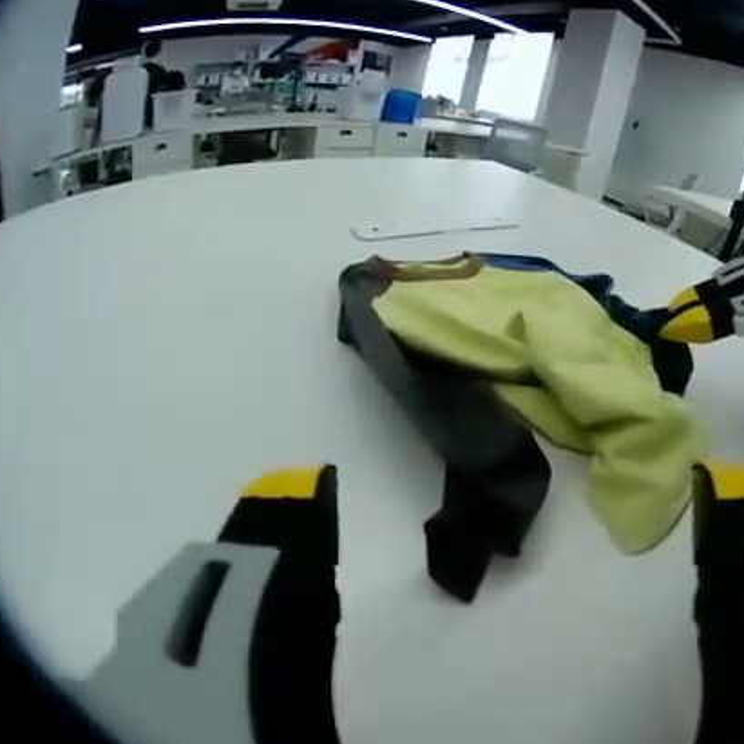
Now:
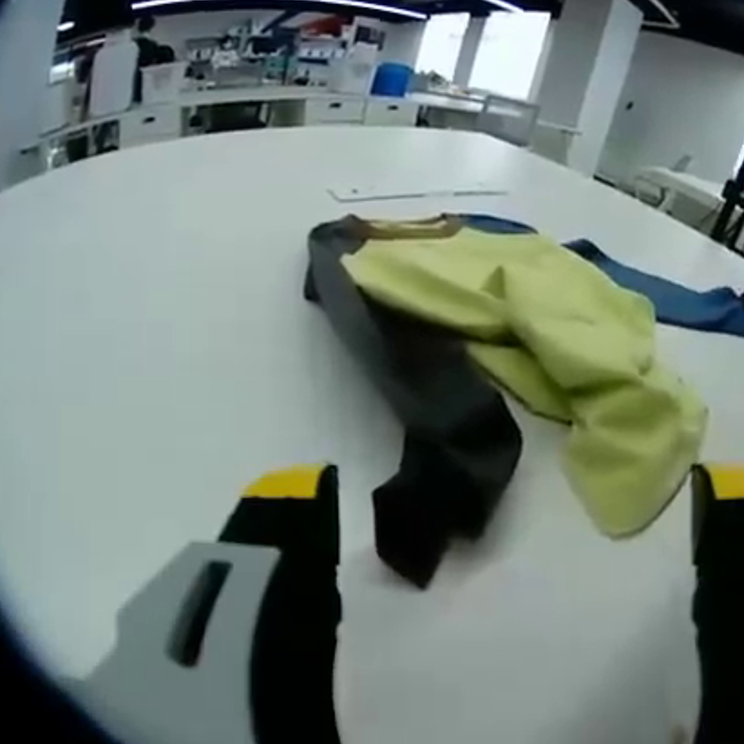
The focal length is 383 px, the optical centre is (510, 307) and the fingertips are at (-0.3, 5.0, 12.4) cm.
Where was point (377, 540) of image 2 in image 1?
[429, 565]
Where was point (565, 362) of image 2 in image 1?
[583, 400]
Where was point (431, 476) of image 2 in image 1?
[472, 509]
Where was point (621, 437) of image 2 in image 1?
[636, 466]
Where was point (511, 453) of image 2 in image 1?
[540, 484]
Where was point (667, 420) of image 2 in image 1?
[676, 449]
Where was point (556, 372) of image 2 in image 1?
[576, 409]
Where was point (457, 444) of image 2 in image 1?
[492, 477]
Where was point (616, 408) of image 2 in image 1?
[630, 440]
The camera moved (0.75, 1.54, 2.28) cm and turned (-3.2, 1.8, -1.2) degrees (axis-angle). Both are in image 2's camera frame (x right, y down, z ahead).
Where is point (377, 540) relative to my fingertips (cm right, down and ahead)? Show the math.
In image 1: (429, 565)
Lens distortion: too large to triangulate
Depth by eye ≈ 12.1 cm
Right of the camera ≈ -5.1 cm
Down from the camera ≈ 9.0 cm
Offset = (right, down, depth) - fingertips = (-5.1, 9.0, 12.1) - (-0.3, 5.0, 12.4) = (-4.8, 4.0, -0.3) cm
If I closed now, would that point be between the fingertips? no
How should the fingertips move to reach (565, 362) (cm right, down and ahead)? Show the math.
In image 1: (583, 400)
Lens distortion: too large to triangulate
Depth by eye ≈ 20.1 cm
Right of the camera = (x - centre x) · depth / focal length = (565 - 510) · 20.1 / 383 = 2.9 cm
Down from the camera = (y - centre y) · depth / focal length = (362 - 307) · 20.1 / 383 = 2.9 cm
Offset = (right, down, depth) - fingertips = (2.9, 2.9, 20.1) - (-0.3, 5.0, 12.4) = (3.2, -2.1, 7.7) cm
If I closed now, would that point be between the fingertips? no
